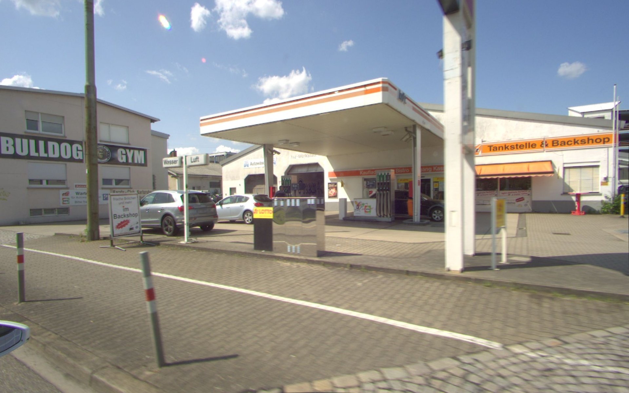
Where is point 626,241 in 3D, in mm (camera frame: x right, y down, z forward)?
(9167, 1104, 9461)

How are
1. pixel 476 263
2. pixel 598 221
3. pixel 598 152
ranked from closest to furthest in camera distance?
pixel 476 263 → pixel 598 221 → pixel 598 152

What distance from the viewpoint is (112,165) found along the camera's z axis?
76.4 feet

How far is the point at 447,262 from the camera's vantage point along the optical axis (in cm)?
616

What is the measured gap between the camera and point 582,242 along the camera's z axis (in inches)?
368

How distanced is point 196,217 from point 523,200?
1791 centimetres

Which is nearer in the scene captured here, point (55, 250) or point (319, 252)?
point (319, 252)

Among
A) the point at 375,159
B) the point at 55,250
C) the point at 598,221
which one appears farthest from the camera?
the point at 375,159

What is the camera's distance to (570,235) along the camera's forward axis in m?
11.0

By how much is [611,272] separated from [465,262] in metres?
2.28

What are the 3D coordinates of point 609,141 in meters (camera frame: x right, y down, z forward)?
(15.07, -2.99, 16.45)

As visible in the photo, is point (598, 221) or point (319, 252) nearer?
point (319, 252)

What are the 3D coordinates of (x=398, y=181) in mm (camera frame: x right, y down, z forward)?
(5916, -1403, 22650)

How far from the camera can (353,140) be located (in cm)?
1822

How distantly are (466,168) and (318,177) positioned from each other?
26.8m

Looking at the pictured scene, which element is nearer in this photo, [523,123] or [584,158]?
[584,158]

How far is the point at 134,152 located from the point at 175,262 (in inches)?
834

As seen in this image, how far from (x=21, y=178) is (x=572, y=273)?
84.3 ft

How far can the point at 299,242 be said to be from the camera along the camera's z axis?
9984mm

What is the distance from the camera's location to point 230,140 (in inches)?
670

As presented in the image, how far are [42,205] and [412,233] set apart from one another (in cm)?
2197

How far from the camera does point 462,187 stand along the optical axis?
5295mm

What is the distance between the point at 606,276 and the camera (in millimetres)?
4907
